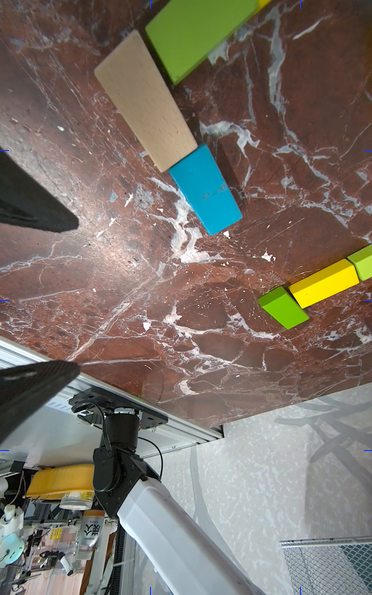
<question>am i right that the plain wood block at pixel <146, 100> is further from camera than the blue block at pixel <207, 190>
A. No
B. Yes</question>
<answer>A</answer>
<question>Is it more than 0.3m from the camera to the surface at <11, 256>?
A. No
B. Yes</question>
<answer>A</answer>
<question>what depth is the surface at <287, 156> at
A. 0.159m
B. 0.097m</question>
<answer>A</answer>
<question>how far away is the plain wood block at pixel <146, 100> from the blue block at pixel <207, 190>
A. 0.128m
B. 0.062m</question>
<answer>B</answer>
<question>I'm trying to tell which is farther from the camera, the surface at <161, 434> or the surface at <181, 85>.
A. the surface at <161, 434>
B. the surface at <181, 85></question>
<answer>A</answer>
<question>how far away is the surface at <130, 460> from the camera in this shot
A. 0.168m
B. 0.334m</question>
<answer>B</answer>
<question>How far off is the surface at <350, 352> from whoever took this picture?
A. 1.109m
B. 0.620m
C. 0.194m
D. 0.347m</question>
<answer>D</answer>
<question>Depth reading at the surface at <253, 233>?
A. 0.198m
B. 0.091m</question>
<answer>A</answer>
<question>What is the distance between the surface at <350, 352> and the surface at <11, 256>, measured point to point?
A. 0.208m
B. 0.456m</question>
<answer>B</answer>
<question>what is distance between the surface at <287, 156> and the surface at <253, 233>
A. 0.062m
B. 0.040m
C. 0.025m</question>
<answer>A</answer>
